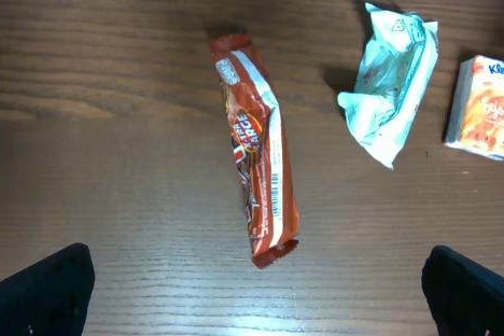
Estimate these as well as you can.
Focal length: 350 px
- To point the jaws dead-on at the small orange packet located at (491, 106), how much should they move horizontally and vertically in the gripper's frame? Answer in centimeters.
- right by 18.5 centimeters, down by 2.2 centimeters
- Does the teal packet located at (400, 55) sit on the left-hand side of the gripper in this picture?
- nope
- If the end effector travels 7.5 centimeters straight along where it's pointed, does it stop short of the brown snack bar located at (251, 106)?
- yep
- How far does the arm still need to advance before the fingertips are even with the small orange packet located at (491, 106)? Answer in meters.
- about 0.187 meters
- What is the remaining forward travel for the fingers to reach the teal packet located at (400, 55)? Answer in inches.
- about 7.4 inches
